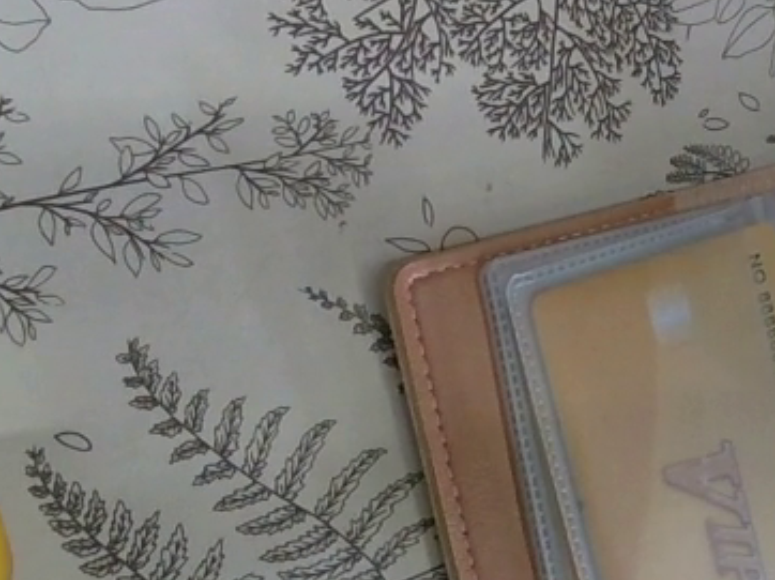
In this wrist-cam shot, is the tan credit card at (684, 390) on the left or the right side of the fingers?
right

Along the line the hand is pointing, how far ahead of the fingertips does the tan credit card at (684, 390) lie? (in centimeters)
4.8

